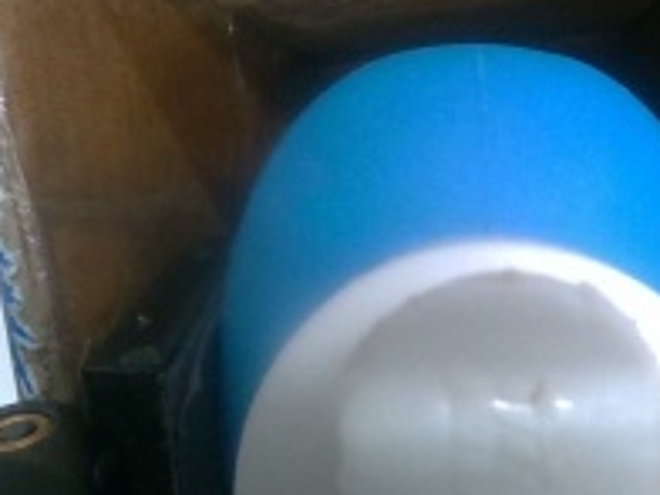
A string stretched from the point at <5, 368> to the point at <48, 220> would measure 0.222 metres.
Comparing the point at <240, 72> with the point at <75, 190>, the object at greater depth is the point at <240, 72>.
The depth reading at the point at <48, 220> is 0.067 metres.
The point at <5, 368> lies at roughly 0.266 metres from the camera.
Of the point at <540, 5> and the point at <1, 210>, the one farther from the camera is the point at <540, 5>.
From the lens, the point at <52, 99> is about 0.070 metres away.
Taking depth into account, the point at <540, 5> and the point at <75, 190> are 0.119 metres apart.
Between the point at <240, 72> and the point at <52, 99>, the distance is 0.062 metres.
